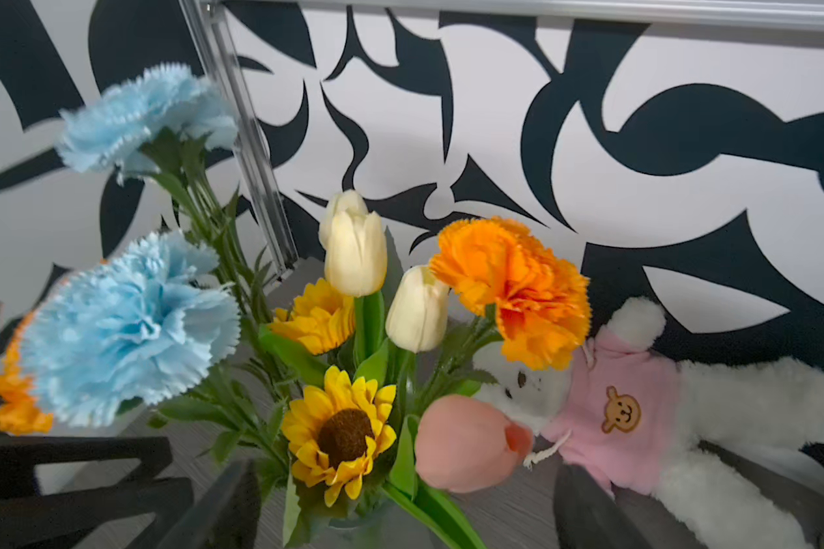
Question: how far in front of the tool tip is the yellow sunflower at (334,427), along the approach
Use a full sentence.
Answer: Measured along the approach axis, the fingertips are short of the yellow sunflower at (334,427) by 11.1 centimetres.

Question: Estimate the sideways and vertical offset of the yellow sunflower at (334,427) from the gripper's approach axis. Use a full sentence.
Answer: To center the yellow sunflower at (334,427) on the tool axis, the gripper moves 5.3 centimetres to the left and 11.2 centimetres down.

